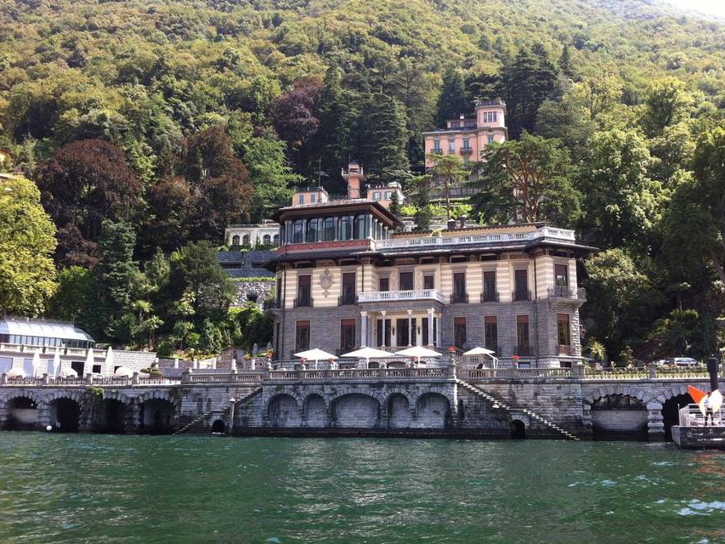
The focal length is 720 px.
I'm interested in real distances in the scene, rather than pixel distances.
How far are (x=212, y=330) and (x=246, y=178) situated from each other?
83.3ft

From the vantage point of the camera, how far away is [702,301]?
51035 mm

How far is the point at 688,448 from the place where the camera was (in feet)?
97.7

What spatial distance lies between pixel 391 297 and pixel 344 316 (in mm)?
3730

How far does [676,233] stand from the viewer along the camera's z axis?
46.0 m

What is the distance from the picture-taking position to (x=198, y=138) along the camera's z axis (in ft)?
260

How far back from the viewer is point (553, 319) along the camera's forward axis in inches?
1757

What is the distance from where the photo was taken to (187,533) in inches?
621

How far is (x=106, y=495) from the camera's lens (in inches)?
801

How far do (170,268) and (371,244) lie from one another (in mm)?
21466

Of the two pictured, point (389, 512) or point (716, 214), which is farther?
point (716, 214)

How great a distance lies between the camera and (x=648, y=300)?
49.8 m

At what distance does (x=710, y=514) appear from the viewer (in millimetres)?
17018

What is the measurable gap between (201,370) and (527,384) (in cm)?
2049

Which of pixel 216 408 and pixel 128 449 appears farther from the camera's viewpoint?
pixel 216 408

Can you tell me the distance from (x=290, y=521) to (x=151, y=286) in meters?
47.1

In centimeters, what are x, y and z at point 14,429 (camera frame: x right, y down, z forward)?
(-2196, 996, 4584)

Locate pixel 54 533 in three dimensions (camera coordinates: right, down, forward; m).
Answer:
(-6.65, 5.65, 15.67)

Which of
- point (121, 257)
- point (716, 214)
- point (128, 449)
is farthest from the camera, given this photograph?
point (121, 257)

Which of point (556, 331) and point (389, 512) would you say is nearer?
point (389, 512)

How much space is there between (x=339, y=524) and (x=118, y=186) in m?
60.7

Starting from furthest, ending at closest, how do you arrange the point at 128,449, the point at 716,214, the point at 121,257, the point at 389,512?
the point at 121,257 → the point at 716,214 → the point at 128,449 → the point at 389,512

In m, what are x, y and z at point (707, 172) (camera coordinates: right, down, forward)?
(22.18, -6.36, 45.70)
